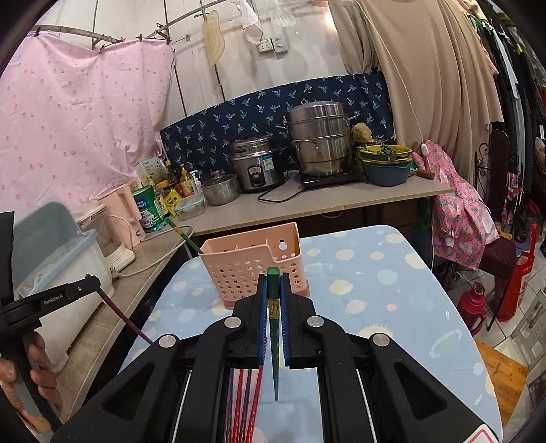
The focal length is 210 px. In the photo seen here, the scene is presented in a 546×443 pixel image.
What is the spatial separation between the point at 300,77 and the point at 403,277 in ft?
4.12

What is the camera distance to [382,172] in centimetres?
73.7

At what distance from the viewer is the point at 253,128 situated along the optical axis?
113.8 centimetres

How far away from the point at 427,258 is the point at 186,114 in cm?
167.8

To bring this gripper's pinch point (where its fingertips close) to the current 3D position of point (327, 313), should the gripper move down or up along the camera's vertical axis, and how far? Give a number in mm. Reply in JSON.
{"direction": "down", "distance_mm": 120}

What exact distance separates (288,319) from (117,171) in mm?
1110

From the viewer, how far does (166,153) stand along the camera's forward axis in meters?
1.24

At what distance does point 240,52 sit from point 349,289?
1.43 m

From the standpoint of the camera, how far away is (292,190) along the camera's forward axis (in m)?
0.94

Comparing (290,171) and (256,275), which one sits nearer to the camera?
(256,275)

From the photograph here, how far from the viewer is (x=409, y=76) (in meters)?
0.76

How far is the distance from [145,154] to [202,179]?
44.0 cm

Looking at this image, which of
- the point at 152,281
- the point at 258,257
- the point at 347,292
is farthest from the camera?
the point at 152,281

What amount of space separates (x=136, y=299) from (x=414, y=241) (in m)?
1.16

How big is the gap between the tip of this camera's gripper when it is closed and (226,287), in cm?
30.6

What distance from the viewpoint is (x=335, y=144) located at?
2.658 feet

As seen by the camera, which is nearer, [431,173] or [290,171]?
[431,173]

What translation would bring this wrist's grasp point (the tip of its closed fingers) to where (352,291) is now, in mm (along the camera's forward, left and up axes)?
(264, -156, -89)

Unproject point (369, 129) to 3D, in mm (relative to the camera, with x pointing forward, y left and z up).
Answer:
(891, -468, 492)

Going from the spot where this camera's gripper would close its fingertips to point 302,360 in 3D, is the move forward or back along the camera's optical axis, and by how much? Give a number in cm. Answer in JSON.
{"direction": "back", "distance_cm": 7.0}

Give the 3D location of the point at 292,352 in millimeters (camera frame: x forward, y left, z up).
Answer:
(61, -6, -41)

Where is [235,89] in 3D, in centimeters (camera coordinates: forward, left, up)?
(111.7, 24.6, 88.3)

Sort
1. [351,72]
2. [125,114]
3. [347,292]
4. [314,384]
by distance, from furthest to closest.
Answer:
[351,72] → [125,114] → [347,292] → [314,384]

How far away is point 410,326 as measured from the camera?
0.28m

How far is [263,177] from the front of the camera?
38.79 inches

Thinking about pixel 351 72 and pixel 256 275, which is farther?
pixel 351 72

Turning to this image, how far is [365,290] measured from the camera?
15.07 inches
